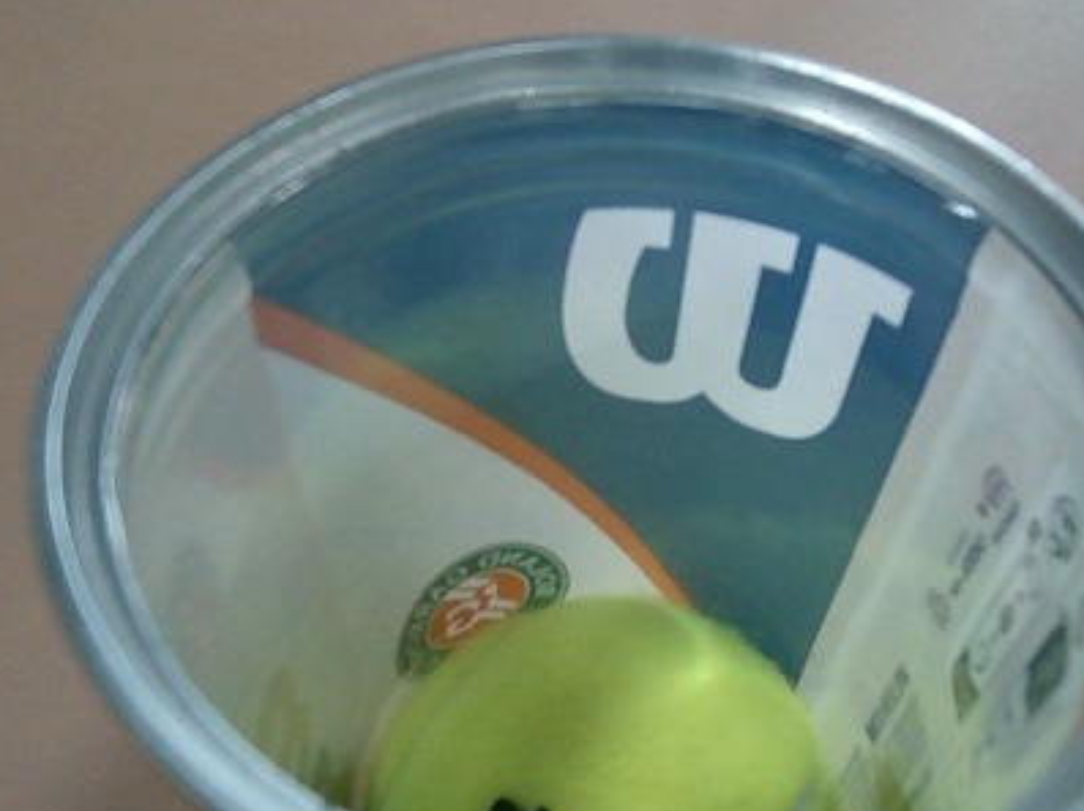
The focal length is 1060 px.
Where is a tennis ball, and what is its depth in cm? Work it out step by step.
Location: (604, 741)
Endpoints: (386, 734), (817, 752)
Size in pixels = sqrt((817 - 386)^2 + (752 - 734)^2) = 431 px
Actual size: about 7.2 cm
Distance = focal length * actual size / size in pixels = 1060 * 7.2 / 431 = 17.7 cm
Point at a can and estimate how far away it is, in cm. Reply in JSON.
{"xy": [531, 323], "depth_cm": 15.4}
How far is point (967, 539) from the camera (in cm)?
14.0
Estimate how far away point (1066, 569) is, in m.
0.120
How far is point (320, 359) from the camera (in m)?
0.138
